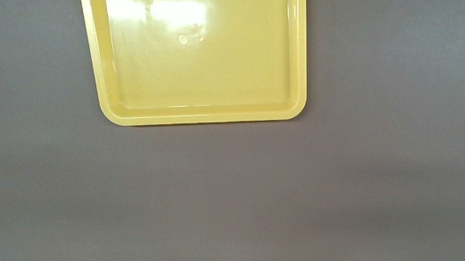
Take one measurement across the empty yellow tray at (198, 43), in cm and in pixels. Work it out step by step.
Real span ≈ 33.6 cm
Edges: (89, 44), (306, 44)
Apparent span = 306 − 89 = 217 px
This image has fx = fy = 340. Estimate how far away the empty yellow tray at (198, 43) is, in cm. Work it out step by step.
Distance from the camera = focal length × real span / apparent span = 340 × 33.6 / 217 = 52.6 cm
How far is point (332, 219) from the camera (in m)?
0.65
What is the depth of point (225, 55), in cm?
55.8
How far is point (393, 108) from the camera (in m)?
0.59
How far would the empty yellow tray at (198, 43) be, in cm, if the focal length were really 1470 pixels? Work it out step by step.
Distance from the camera = focal length × real span / apparent span = 1470 × 33.6 / 217 = 227.6 cm
